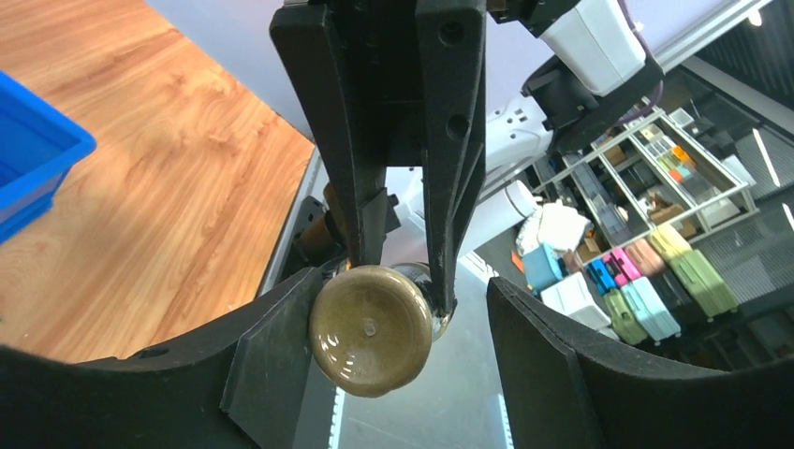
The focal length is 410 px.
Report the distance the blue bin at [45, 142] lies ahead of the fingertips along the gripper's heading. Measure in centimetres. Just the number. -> 14.4
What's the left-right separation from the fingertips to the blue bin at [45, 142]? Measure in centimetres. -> left by 25.8
